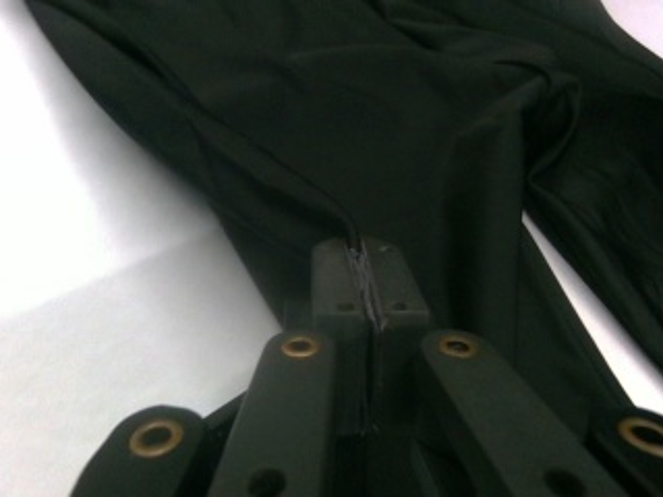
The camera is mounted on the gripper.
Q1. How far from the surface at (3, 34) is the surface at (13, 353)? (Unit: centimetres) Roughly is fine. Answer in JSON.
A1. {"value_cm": 12}

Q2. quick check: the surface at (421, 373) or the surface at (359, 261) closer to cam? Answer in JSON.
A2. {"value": "surface at (421, 373)"}

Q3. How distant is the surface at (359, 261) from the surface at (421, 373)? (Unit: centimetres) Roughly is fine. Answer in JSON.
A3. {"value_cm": 3}

